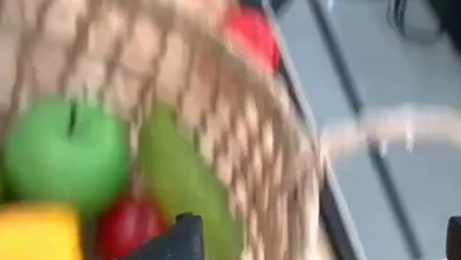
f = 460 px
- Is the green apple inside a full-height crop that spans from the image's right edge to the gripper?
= no
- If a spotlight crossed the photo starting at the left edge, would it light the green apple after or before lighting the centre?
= before
